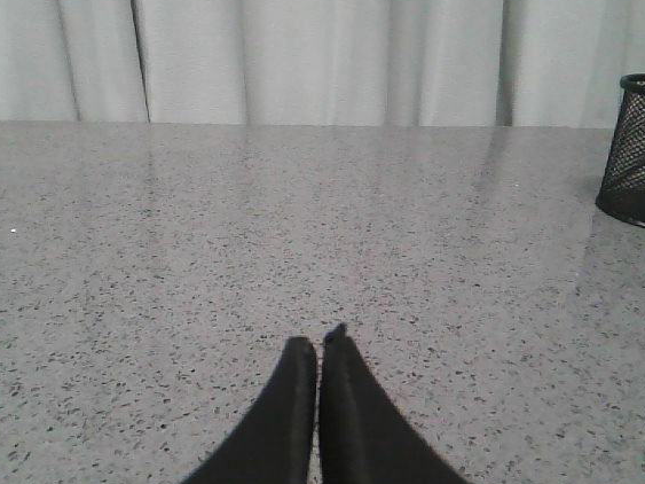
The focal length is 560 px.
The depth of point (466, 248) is 14.4 inches.
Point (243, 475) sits 2.7 inches from the camera.
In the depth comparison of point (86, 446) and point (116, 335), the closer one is point (86, 446).
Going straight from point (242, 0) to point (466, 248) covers 14.3 inches.
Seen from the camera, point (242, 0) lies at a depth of 22.3 inches.
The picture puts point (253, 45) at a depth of 23.1 inches.
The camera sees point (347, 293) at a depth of 12.2 inches.
